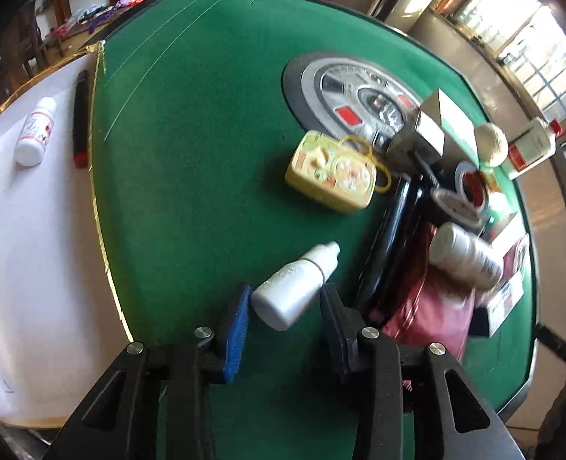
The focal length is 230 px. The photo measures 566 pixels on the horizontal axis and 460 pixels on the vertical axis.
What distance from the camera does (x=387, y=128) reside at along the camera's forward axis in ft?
0.689

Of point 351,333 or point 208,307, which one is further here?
point 208,307

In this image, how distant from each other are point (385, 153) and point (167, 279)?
20.9cm

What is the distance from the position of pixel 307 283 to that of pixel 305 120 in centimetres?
14.7

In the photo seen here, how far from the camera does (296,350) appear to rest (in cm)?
13.1

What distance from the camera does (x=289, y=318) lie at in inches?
3.70

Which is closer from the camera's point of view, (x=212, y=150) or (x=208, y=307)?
(x=208, y=307)

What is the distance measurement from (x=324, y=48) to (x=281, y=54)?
0.078 m

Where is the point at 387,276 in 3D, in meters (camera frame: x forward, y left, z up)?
(0.147, -0.073, -0.032)

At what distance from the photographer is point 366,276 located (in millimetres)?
145

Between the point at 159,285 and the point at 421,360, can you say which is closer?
the point at 421,360

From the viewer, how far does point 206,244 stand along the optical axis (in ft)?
0.457

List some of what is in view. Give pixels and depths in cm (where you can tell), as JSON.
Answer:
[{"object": "white board", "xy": [33, 253]}, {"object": "small white bottle", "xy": [293, 288], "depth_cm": 10.0}, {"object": "green felt table", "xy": [194, 178], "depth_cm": 15.0}, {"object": "black marker", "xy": [81, 118]}, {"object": "yellow case", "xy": [331, 174], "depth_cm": 15.2}]

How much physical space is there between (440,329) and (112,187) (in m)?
0.243

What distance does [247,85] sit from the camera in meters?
0.189

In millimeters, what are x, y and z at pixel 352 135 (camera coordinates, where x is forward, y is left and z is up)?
(194, -64, 88)

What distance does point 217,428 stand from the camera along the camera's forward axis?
103 mm

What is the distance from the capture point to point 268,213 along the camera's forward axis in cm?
15.5
